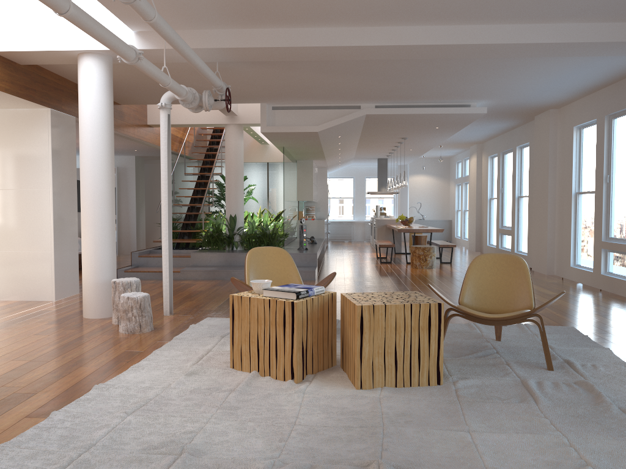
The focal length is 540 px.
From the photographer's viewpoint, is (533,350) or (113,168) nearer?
(533,350)

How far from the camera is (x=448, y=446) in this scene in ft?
8.18

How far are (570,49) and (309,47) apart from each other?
98.8 inches

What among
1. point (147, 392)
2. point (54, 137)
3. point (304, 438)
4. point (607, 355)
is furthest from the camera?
point (54, 137)

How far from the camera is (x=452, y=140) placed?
1288cm

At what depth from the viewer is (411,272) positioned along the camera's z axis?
9.36m

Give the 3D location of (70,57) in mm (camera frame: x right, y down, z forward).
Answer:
(-2451, -1790, 5482)

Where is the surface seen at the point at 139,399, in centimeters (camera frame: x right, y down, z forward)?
(-100, 95, 312)

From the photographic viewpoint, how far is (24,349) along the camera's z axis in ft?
13.9

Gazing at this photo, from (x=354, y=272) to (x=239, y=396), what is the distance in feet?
20.8

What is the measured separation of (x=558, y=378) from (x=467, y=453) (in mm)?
1385

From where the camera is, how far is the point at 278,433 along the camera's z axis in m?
2.63

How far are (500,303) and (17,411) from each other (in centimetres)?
332

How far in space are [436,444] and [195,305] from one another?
13.6 ft

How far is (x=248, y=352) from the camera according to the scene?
11.7ft

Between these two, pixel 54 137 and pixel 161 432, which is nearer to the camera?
pixel 161 432

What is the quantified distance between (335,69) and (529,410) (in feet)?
14.7

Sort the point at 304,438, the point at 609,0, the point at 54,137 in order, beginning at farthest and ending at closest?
the point at 54,137 → the point at 609,0 → the point at 304,438

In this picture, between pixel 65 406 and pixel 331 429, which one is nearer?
pixel 331 429

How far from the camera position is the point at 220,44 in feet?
16.9

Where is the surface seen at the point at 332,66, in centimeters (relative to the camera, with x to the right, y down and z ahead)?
(22, -190, 615)

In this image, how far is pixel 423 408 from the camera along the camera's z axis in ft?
9.72

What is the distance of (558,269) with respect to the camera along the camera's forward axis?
8.77 metres
